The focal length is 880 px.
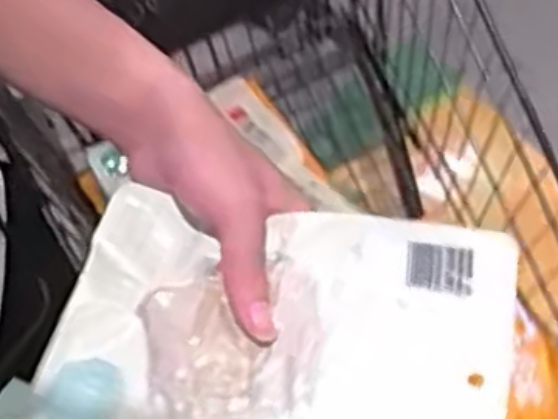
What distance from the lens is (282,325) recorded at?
40.5 cm

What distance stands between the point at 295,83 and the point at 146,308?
2.100ft

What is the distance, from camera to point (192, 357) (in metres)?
0.41

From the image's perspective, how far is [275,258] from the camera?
42.7 cm

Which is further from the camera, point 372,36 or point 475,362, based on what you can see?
point 372,36

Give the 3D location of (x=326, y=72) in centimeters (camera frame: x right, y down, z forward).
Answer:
(5.8, -16.7, 106.0)

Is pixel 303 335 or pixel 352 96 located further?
pixel 352 96

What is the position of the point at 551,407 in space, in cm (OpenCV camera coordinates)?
(23.4, 16.8, 78.4)

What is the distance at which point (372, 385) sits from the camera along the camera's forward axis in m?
0.40

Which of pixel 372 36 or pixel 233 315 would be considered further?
pixel 372 36

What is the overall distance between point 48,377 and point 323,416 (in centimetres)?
12.8

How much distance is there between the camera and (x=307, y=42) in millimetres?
1027

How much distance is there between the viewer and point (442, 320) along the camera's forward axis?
405 millimetres

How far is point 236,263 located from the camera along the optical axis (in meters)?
0.41

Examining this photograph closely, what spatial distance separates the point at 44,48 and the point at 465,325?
243 mm

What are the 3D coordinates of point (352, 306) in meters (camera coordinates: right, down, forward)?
(0.034, 0.044, 0.414)

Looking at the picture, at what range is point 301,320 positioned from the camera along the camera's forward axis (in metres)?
0.40

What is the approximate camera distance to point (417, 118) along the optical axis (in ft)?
3.12

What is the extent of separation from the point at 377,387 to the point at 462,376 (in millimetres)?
37

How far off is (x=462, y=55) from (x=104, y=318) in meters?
0.42

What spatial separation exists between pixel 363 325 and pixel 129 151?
0.472ft
